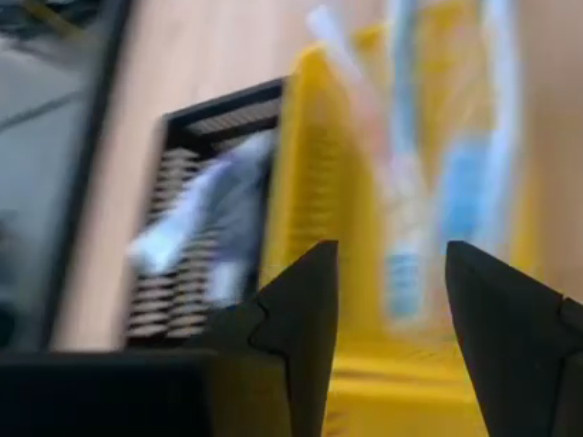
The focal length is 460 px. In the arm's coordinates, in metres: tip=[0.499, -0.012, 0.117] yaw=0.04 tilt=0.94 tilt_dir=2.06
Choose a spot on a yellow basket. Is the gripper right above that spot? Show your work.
Yellow basket: pixel (323, 138)
Going straight down, the gripper lands at: (516, 332)
Gap right in the picture ≈ -0.072 m
Gap up in the picture ≈ 0.097 m
Picture right, in the arm's axes = (cos(yaw), sin(yaw)) = (cos(0.04), sin(0.04)) = (0.999, 0.040)
Picture up, in the arm's axes = (-sin(yaw), cos(yaw)) = (-0.040, 0.999)
Move = gap right × picture right + gap up × picture up = -0.072 × (0.999, 0.040) + 0.097 × (-0.040, 0.999) = (-0.076, 0.094) m
Goal = tip + move = (0.499, -0.012) + (-0.076, 0.094) = (0.423, 0.082) m
Distance to move = √((-0.076)² + 0.094²) = 0.121 m
Lined up (within 0.02 m)? 0.121 ≥ 0.02, so no
